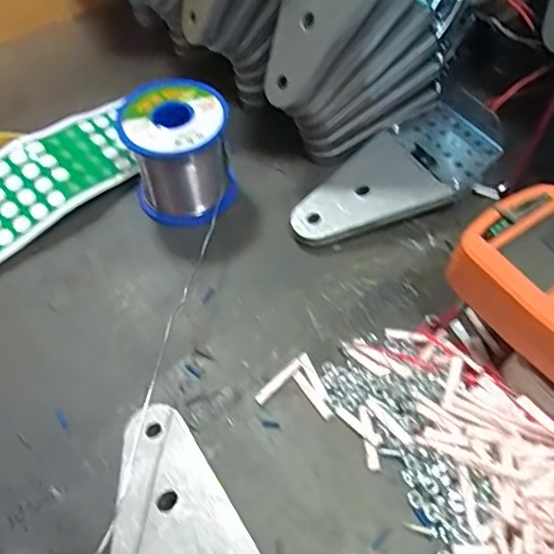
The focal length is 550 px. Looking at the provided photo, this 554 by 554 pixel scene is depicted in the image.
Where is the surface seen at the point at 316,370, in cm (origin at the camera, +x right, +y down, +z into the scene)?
(2.1, 5.0, 29.6)

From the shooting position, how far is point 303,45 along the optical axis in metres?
0.32

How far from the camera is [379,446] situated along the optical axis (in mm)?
272

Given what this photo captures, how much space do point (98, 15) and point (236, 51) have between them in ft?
0.59

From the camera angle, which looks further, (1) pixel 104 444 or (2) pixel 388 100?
(2) pixel 388 100

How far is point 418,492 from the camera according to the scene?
0.26 meters

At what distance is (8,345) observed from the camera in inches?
12.15

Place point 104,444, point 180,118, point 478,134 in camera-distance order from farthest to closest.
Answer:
point 478,134 > point 180,118 > point 104,444

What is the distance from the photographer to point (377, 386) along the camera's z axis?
0.940 ft

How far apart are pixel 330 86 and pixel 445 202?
10.0cm

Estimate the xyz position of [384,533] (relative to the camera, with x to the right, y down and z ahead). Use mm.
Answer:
(49, 117, 253)

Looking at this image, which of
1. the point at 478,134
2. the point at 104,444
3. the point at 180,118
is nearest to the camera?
the point at 104,444

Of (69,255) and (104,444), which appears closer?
(104,444)

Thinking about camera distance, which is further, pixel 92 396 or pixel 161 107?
pixel 161 107

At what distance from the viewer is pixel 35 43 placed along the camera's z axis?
0.47m

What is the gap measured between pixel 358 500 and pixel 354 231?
0.16 metres

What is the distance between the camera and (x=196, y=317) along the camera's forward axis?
32.0cm

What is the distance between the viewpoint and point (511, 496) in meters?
0.24

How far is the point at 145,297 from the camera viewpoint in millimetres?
330

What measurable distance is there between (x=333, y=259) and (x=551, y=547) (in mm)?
186

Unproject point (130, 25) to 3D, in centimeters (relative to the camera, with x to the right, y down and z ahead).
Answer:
(-12.8, -21.9, 48.2)

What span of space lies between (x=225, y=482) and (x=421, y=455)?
0.09 metres

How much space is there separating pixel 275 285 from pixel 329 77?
0.416 ft
